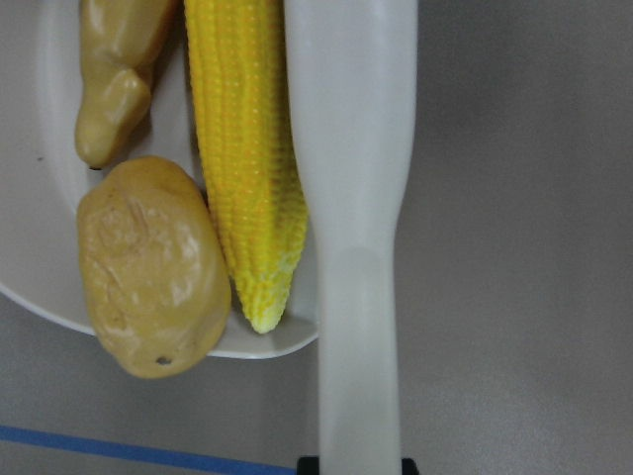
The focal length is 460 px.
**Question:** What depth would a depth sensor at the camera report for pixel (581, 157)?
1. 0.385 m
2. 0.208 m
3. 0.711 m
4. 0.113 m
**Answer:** 2.

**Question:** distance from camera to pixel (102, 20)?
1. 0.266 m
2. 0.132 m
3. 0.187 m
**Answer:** 3.

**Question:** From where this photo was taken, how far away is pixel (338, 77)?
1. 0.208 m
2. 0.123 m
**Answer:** 2.

